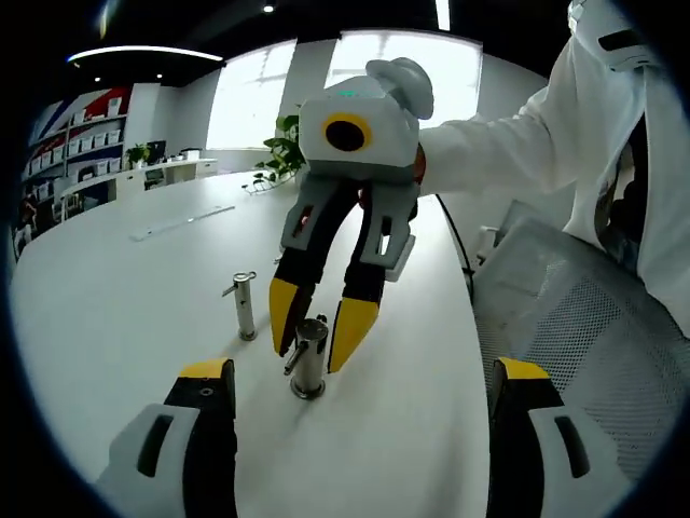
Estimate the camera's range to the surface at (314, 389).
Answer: about 0.148 m
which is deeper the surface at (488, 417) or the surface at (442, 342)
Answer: the surface at (442, 342)
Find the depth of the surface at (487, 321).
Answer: about 0.297 m
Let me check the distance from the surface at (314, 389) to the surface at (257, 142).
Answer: about 3.614 m
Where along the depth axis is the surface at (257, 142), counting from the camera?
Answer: about 2.825 m
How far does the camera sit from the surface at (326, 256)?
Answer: about 0.158 m
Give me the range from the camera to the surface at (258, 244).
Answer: about 0.360 m
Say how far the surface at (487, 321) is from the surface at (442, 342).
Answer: about 0.121 m
